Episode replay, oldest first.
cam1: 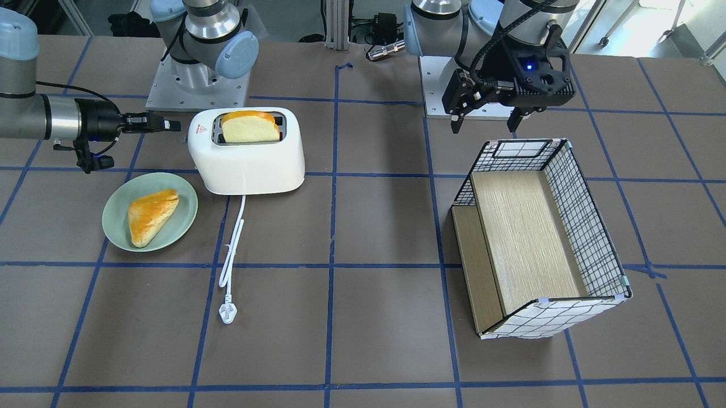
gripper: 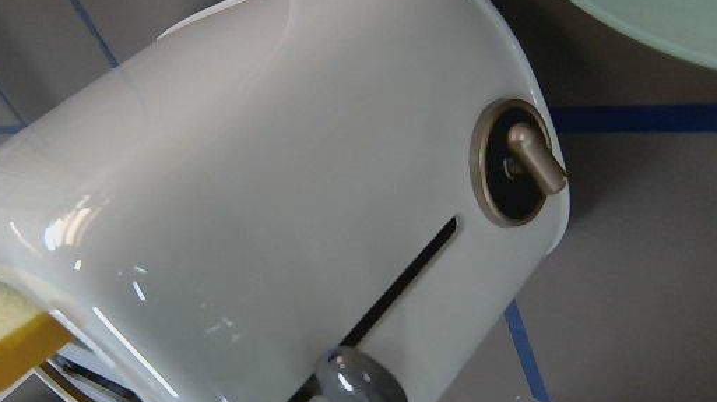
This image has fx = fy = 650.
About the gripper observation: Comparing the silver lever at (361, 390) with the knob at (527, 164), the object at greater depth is the knob.
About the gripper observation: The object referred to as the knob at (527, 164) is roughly 38 millimeters long.
